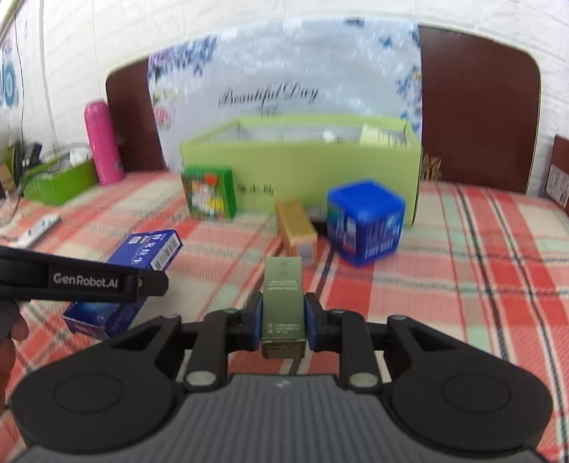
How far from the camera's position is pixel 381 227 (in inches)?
8.84

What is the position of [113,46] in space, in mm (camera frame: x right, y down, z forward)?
(-396, -429, 441)

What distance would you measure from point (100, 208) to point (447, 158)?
578 mm

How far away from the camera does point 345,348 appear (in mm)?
72

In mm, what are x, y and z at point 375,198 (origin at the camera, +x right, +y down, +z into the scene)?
(78, -28, 229)

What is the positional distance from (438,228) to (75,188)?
677 mm

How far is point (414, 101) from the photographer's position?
33.8 centimetres

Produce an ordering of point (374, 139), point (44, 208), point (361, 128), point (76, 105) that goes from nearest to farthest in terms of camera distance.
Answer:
point (374, 139) → point (361, 128) → point (44, 208) → point (76, 105)

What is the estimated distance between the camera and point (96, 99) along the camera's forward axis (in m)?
0.53

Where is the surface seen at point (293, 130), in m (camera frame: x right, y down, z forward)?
(0.014, -0.158, 0.415)

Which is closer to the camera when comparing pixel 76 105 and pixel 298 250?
pixel 298 250

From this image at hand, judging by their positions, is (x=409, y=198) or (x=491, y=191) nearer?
(x=409, y=198)

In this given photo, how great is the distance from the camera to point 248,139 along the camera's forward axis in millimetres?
447

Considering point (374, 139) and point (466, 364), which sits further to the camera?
point (374, 139)

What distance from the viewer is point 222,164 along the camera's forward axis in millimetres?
309

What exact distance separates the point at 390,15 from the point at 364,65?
0.333 feet

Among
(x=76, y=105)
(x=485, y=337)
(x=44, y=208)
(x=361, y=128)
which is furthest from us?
(x=76, y=105)

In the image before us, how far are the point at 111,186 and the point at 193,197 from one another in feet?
1.05

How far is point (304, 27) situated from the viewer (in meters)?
0.33

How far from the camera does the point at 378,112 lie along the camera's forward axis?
0.36 m

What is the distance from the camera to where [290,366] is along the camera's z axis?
16.3cm

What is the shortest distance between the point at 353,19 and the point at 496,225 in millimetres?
338

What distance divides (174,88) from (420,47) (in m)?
0.42
